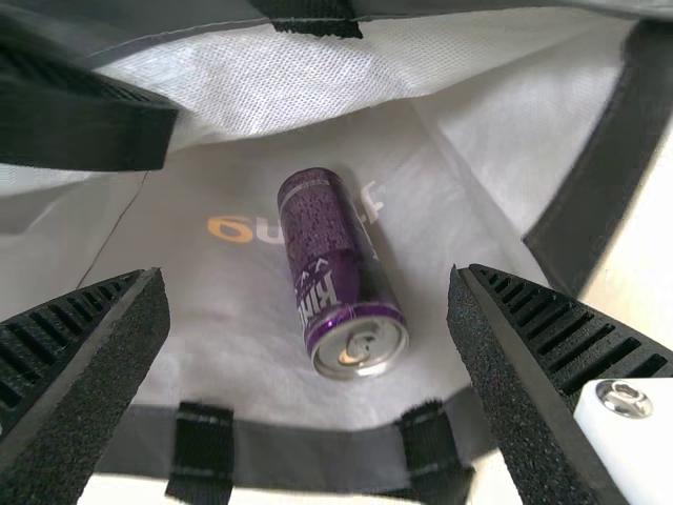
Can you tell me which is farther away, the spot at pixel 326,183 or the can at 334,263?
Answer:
spot at pixel 326,183
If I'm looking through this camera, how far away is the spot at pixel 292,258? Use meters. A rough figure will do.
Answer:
0.26
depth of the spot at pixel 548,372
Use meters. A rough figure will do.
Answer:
0.07
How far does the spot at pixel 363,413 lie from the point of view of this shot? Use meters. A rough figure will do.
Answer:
0.22
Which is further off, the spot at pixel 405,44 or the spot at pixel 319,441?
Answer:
spot at pixel 319,441
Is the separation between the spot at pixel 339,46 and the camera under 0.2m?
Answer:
Yes
